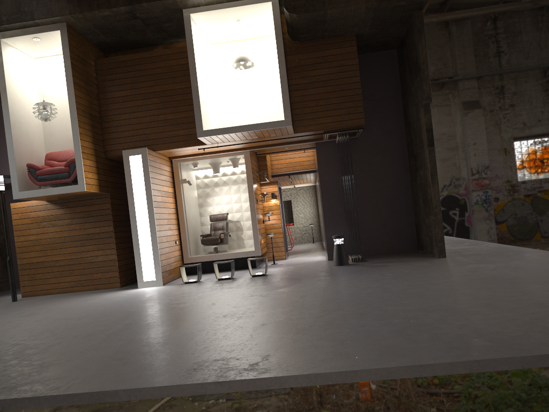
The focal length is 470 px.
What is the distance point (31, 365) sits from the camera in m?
4.71

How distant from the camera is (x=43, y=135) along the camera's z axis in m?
11.2

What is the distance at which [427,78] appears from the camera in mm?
9674

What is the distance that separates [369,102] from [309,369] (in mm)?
9549

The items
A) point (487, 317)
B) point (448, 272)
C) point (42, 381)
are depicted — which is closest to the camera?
point (42, 381)

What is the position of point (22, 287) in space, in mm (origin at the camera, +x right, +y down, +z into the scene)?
(-6010, 1385, 11337)

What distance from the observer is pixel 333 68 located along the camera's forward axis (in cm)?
1059

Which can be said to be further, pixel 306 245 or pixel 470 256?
pixel 306 245

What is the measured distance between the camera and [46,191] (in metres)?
10.0

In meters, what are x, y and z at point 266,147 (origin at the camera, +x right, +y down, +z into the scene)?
(-0.21, -2.06, 11.86)

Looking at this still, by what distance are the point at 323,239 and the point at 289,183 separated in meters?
2.67

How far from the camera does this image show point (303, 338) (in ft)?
15.0

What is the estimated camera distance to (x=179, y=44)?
11572mm

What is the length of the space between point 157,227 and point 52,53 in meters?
4.81

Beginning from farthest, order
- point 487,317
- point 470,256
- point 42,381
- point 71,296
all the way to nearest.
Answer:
1. point 71,296
2. point 470,256
3. point 487,317
4. point 42,381

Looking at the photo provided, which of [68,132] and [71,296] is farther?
[68,132]

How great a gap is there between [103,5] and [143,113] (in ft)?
7.78

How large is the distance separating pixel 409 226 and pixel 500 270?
458 centimetres

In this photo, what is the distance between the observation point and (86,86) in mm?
10494

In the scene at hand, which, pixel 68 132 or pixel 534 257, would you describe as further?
pixel 68 132

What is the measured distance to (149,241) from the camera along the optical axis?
415 inches

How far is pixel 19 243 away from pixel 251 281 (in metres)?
5.94

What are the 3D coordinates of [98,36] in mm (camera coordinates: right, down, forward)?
(-3991, -4371, 10761)
